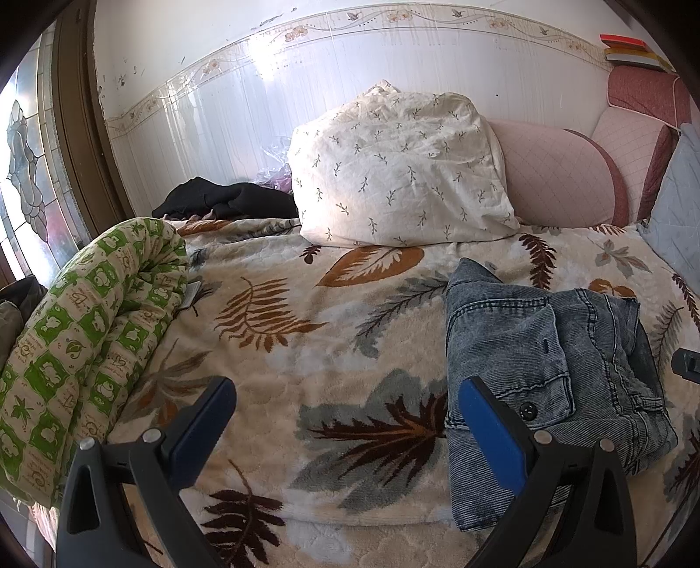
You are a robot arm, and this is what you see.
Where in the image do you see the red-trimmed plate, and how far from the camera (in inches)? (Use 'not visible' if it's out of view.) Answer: not visible
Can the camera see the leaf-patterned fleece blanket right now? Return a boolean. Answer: True
